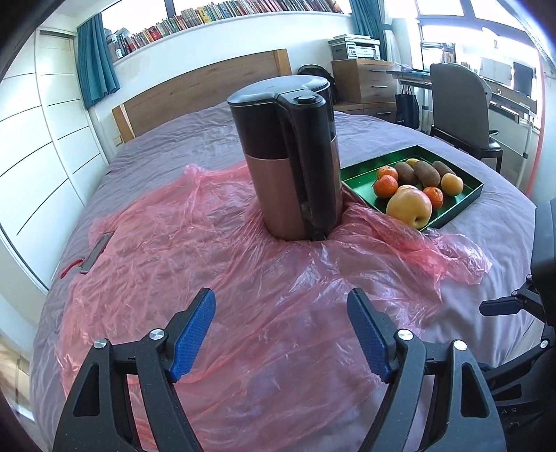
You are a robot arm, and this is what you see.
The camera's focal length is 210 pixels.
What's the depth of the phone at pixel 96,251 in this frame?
0.45 metres
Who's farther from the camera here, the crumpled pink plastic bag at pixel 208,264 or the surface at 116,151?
the surface at 116,151
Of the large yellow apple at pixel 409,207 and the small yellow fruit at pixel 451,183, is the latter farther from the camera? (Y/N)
Y
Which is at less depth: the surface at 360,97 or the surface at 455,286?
the surface at 455,286
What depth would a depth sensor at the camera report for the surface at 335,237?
0.30 metres
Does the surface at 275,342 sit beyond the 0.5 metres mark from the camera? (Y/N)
N
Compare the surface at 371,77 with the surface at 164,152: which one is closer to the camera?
the surface at 164,152
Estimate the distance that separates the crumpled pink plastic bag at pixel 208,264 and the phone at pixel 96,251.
0.45 metres
